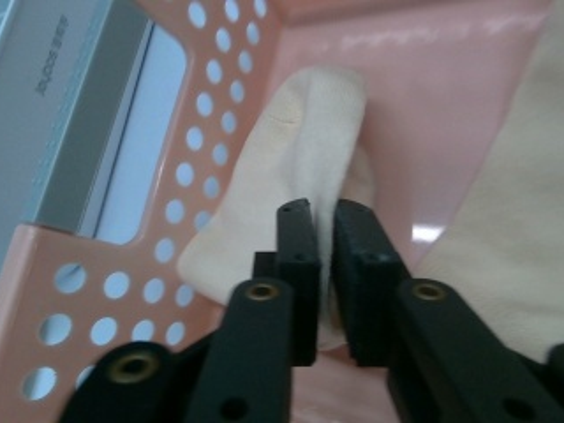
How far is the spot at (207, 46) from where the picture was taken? It's 0.154m away.
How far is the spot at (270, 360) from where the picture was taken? It's 0.055m away.
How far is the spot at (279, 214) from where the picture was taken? It's 0.097m away.
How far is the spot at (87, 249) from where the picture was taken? It's 0.120m away.
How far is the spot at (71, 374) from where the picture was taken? It's 0.118m away.
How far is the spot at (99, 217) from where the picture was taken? It's 0.226m away.
